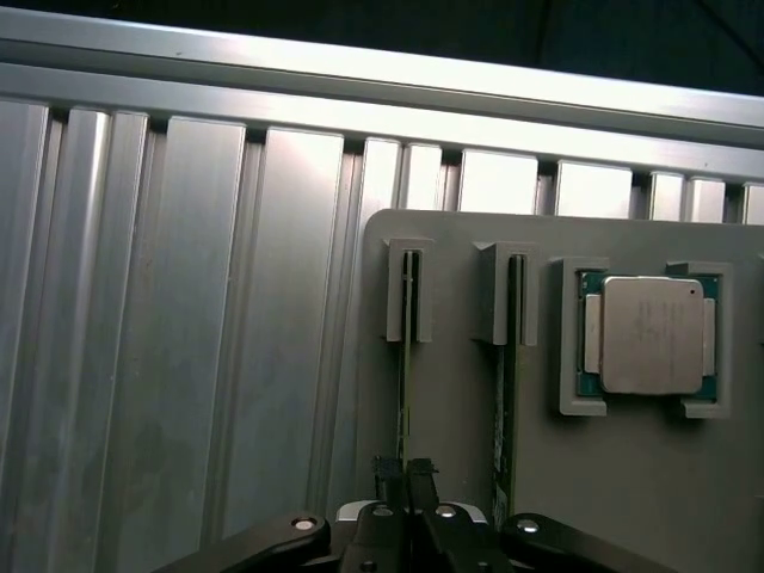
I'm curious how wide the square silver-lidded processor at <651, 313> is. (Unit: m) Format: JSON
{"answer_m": 0.037}
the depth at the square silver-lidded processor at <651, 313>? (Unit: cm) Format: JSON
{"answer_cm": 16.6}
